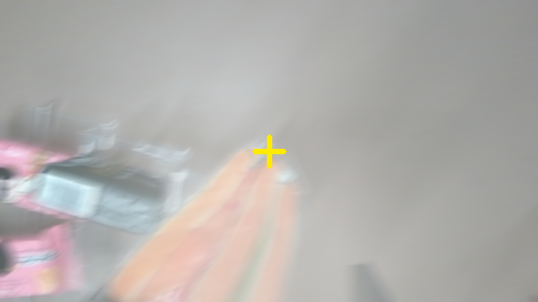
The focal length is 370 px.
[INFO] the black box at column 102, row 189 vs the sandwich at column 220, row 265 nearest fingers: the sandwich
